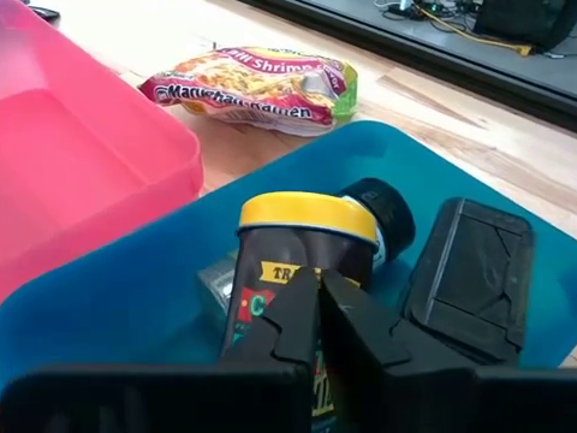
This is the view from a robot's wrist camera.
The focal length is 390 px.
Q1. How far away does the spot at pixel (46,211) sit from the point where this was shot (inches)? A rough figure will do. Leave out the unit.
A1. 10

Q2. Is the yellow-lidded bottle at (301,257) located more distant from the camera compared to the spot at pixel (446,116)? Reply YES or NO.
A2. NO

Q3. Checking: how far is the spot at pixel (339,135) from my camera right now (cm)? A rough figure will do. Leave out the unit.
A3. 20

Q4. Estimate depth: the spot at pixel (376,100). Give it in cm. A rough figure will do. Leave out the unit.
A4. 34

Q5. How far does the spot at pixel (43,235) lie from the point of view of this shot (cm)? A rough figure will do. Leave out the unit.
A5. 23

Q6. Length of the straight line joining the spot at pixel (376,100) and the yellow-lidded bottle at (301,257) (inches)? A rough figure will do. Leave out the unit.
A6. 10

